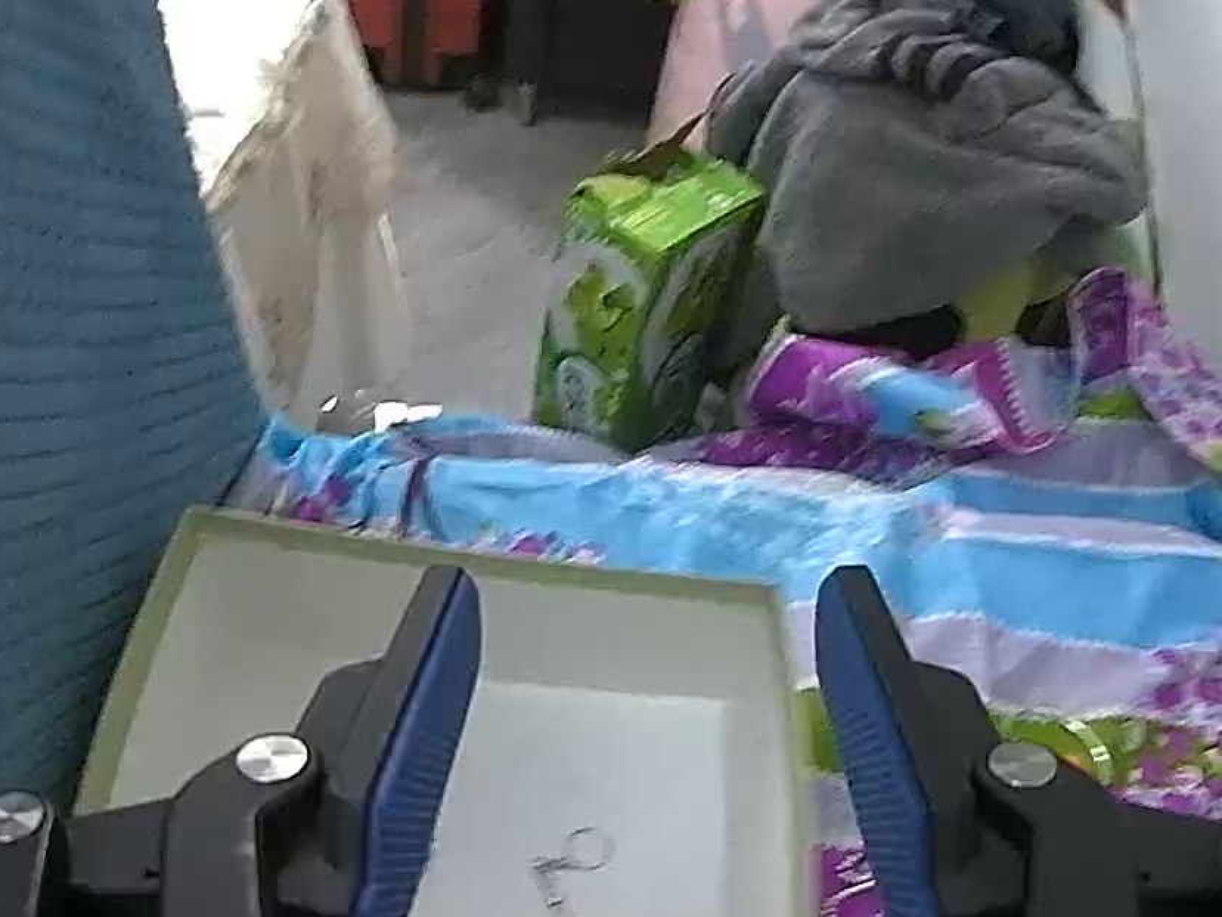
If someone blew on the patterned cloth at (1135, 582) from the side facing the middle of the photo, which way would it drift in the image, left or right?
right

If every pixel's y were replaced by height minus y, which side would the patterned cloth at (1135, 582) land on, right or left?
right

